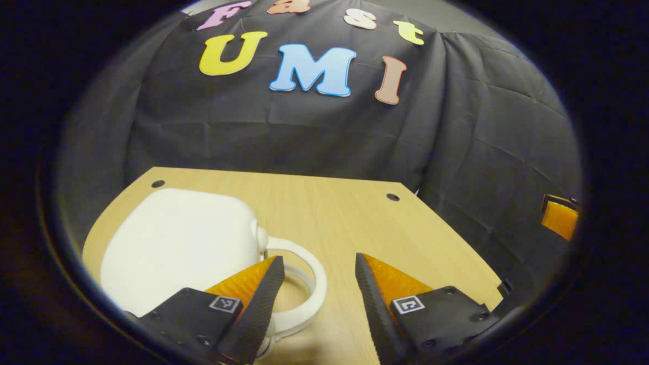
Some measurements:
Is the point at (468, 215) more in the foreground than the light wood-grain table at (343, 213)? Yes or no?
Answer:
No.
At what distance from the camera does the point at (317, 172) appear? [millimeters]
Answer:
Approximately 999 millimeters.
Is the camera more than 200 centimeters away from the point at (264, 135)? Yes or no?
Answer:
No.
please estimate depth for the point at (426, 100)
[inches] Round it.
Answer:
Approximately 31 inches.
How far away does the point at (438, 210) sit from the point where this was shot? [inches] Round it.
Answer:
Approximately 36 inches.
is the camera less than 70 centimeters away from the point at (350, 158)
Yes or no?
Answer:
No.
